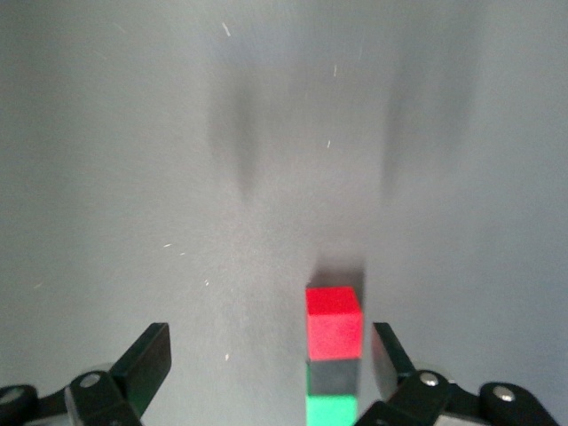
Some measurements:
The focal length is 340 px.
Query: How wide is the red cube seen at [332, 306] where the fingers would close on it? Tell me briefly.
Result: Just about 1.5in.
